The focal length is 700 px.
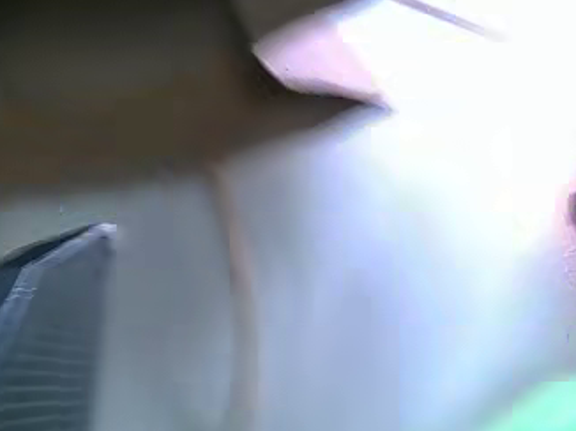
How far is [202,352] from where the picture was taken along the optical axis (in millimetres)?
193

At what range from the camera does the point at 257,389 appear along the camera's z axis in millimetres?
190

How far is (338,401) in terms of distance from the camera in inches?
7.48

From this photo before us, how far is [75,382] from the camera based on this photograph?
0.084 meters

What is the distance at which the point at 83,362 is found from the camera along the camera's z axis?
0.088 metres

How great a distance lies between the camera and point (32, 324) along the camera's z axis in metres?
0.075
